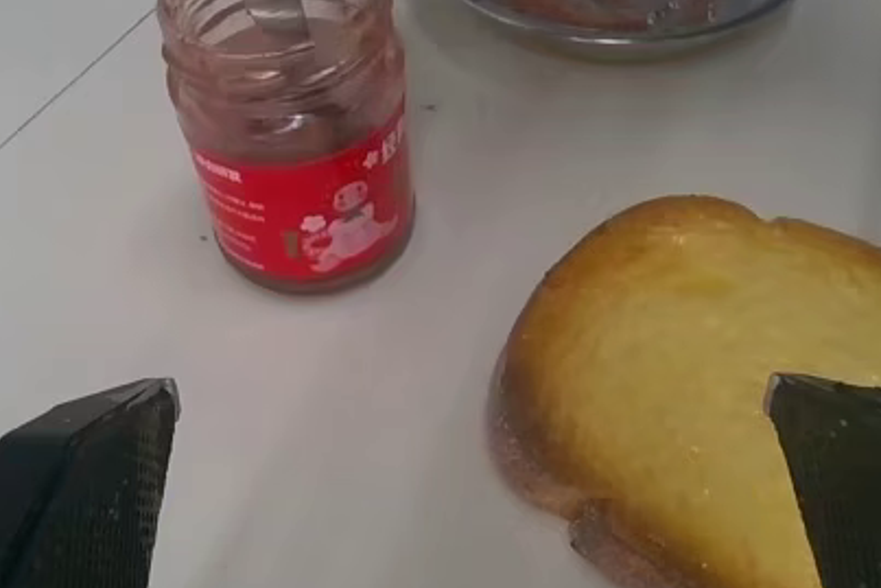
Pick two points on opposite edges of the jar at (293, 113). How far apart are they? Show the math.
Real size: about 5.3 cm
Edge pixels: (185, 136), (403, 90)
Size in pixels = sqrt((403 - 185)^2 + (136 - 90)^2) = 223 px
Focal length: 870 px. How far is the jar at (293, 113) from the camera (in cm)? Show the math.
Depth = focal length * real size / size in pixels = 870 * 5.3 / 223 = 20.7 cm
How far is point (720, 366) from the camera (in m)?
0.196
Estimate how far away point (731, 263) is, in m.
0.213
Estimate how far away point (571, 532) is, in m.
0.191
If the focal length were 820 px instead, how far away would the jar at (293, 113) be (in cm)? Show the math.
Depth = focal length * real size / size in pixels = 820 * 5.3 / 223 = 19.5 cm
